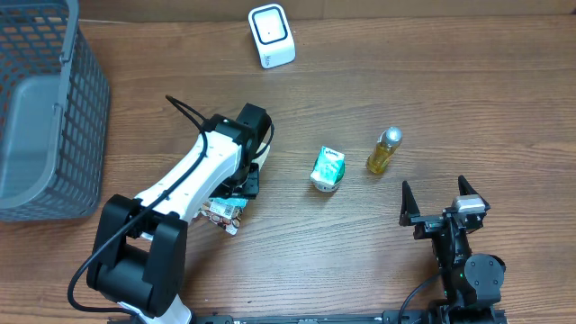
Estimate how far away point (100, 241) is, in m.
0.453
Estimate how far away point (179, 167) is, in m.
0.524
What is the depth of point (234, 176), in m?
0.705
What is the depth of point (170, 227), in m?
0.440
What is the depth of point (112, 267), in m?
0.460
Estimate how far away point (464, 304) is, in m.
0.618
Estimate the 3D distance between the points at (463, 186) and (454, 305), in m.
0.210
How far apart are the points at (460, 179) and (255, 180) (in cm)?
37.8
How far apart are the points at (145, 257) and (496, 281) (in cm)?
47.7
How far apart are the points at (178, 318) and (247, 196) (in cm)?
25.0
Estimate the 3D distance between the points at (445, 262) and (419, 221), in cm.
7.5
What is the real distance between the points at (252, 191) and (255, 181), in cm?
2.1
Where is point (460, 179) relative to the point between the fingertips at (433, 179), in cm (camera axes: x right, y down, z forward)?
4.8, 0.0, -0.4
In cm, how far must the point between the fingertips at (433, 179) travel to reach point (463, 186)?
5.3
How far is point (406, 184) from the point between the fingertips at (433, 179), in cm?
5.4
